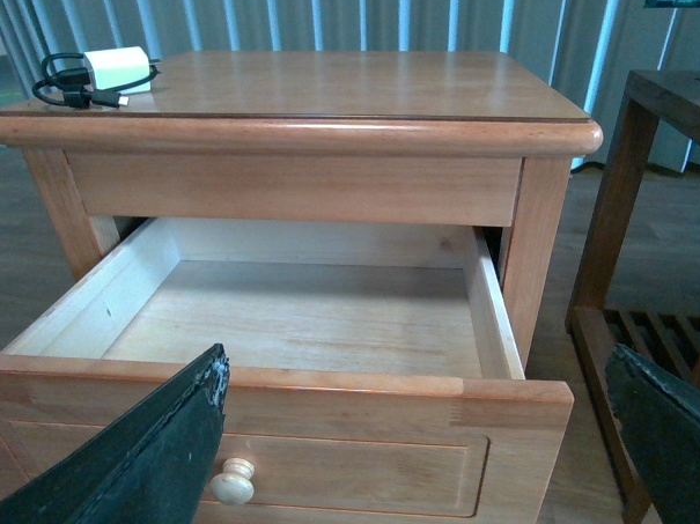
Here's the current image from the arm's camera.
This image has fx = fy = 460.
**Question:** How much up or down, in tool terms, separates the jaws' aim from the pale knob seen at (234, 482)? Tell me briefly.
**Answer:** Go 0.18 m down.

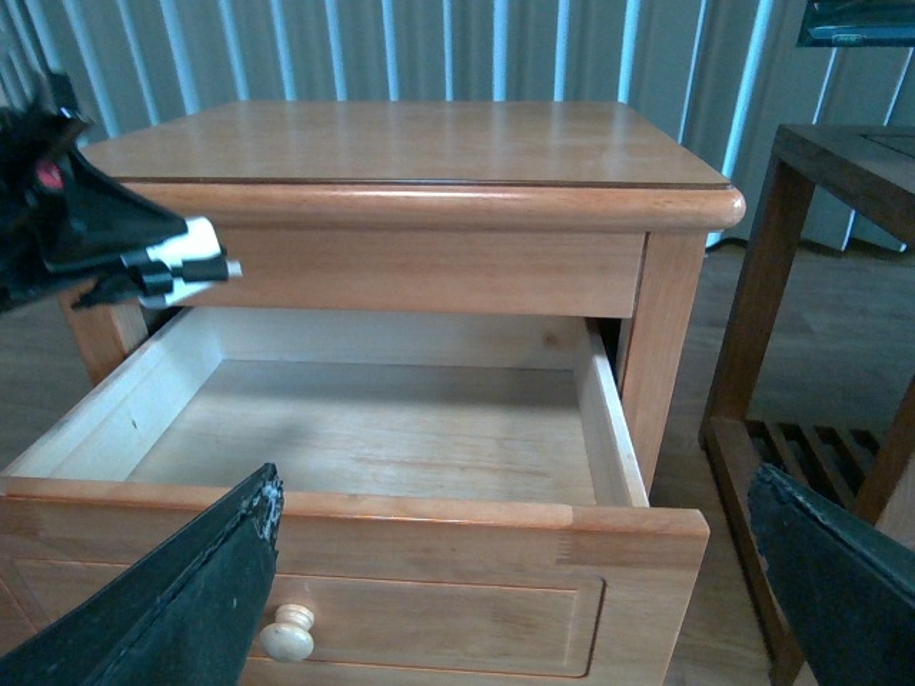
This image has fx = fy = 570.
**Question:** How much up or down, in tool terms, separates the jaws' aim from the pale knob seen at (289, 632)? Tell me briefly.
**Answer:** Go 0.17 m down.

